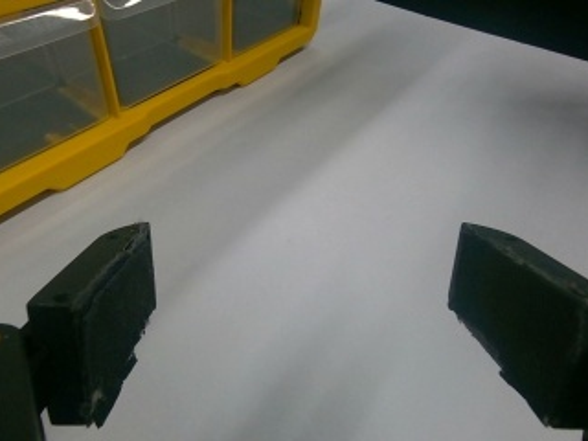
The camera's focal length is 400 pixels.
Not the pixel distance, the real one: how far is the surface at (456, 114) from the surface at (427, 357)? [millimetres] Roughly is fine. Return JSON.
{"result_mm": 255}

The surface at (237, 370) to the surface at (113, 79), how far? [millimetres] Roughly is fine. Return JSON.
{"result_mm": 202}

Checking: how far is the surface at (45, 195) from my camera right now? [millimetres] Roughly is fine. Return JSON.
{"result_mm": 251}

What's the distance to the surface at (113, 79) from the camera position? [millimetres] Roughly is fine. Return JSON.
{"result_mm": 257}

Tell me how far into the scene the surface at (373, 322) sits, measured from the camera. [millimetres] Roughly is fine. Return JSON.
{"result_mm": 219}

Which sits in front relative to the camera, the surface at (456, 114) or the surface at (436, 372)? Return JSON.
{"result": "surface at (436, 372)"}

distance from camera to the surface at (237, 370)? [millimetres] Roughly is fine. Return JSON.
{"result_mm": 191}

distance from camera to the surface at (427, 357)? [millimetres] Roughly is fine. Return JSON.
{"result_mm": 209}

